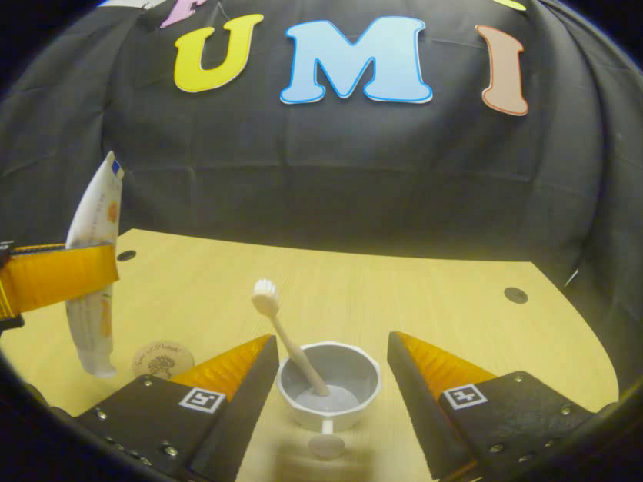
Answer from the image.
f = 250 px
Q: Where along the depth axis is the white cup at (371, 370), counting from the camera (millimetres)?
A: 181
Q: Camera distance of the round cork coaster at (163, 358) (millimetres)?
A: 253
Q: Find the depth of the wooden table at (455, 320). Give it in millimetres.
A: 337
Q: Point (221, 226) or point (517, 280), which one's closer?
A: point (517, 280)
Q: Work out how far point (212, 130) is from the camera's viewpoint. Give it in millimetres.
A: 594
